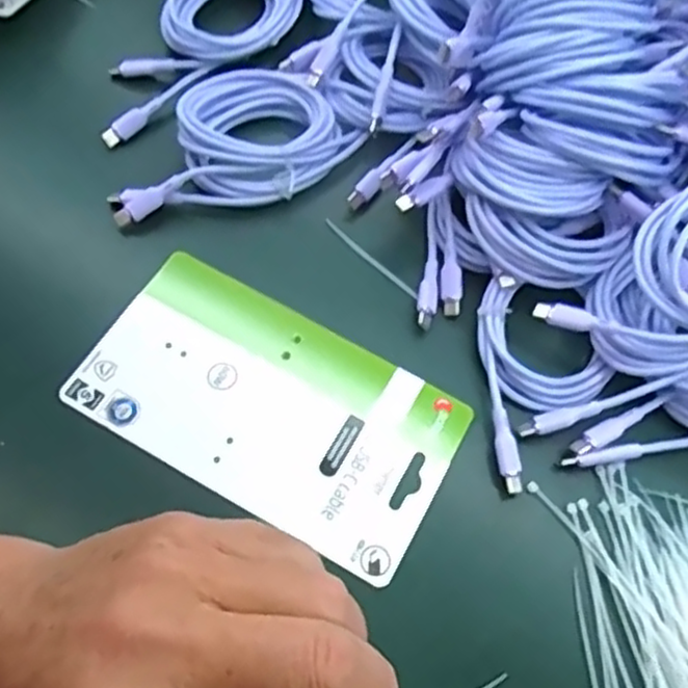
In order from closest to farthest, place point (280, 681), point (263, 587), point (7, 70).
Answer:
point (280, 681)
point (263, 587)
point (7, 70)

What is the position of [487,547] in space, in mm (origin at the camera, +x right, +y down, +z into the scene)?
(67, 94, 342)

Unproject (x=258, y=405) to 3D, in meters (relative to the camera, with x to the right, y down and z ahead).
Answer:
(-0.042, 0.030, 0.362)

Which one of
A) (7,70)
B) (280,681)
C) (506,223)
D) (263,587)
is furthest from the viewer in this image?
(7,70)

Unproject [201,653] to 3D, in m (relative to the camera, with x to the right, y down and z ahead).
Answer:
(-0.036, 0.077, 0.185)

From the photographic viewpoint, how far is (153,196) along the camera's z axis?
15.44 inches

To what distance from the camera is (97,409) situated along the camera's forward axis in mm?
353

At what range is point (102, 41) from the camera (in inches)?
19.99

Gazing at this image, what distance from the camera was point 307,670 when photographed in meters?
0.186

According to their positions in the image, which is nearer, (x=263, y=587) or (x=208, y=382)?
(x=263, y=587)

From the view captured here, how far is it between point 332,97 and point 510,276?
150 millimetres

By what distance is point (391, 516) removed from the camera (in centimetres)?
34.3

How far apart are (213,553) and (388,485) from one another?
0.489 ft

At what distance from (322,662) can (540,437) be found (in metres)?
0.211

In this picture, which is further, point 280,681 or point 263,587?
point 263,587

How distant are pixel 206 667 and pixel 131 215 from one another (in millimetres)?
268

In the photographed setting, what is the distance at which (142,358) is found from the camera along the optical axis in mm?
366

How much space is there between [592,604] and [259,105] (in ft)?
1.044

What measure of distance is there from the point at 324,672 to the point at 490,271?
0.829 ft

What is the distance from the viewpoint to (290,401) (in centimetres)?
36.5

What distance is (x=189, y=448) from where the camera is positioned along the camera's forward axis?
0.348 metres

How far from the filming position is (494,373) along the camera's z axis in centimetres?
36.6

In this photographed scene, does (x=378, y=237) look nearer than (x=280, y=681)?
No
